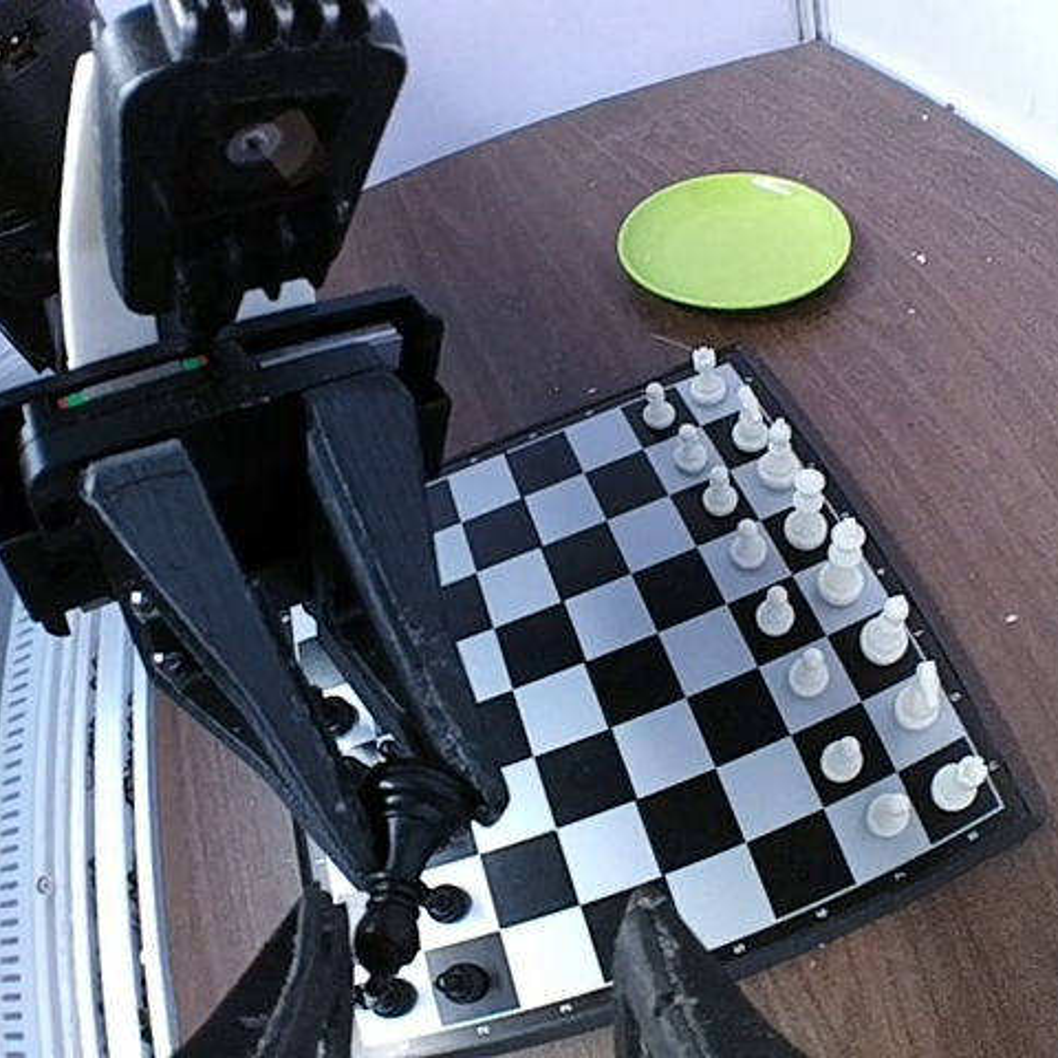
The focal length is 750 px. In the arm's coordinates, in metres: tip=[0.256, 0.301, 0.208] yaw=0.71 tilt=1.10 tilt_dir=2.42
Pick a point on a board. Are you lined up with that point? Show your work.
Board: pixel (655, 739)
Where the gripper would land if lowered straight down: (620, 983)
Offset right in the image ~ 0.023 m
Offset up in the image ~ 0.091 m
Image right, in the arm's axes = (cos(yaw), sin(yaw)) = (cos(0.71), sin(0.71)) = (0.758, 0.652)
Image up, in the arm's axes = (-sin(yaw), cos(yaw)) = (-0.652, 0.758)
Move = offset right * image right + offset up * image up = 0.023 * (0.758, 0.652) + 0.091 * (-0.652, 0.758) = (-0.042, 0.084) m
New position = tip + move = (0.256, 0.301) + (-0.042, 0.084) = (0.214, 0.385) m
Length of the move = sqrt((-0.042)**2 + 0.084**2) = 0.094 m
Lined up (within 0.02 m)? 0.094 >= 0.02, so no
